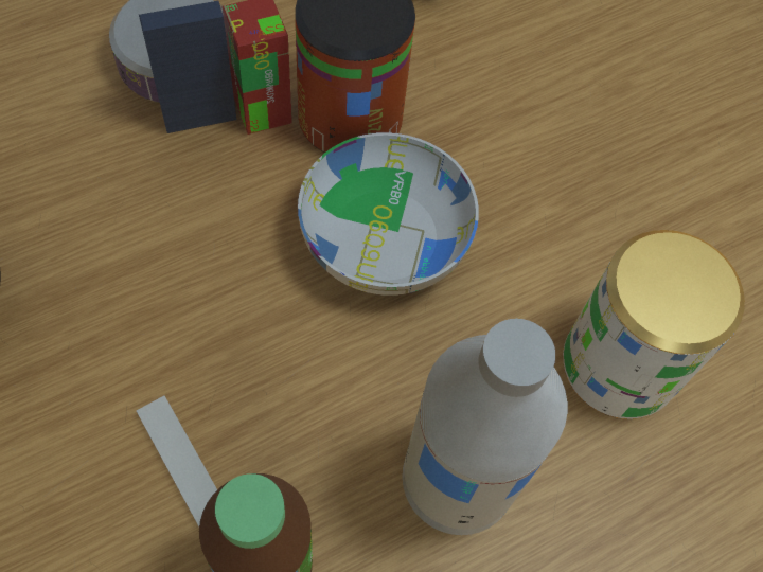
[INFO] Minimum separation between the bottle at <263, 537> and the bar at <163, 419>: 7 mm
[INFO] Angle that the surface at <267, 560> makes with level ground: 62°
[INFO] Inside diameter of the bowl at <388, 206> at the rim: 110 mm
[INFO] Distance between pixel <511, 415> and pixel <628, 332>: 116 mm
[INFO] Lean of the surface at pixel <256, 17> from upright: 90°
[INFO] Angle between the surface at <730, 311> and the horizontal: 1°
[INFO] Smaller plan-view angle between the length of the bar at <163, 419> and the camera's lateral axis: 58°
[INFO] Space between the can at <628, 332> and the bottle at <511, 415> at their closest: 58 mm
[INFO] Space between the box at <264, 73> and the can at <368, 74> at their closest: 5 mm
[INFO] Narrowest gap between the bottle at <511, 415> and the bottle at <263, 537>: 62 mm
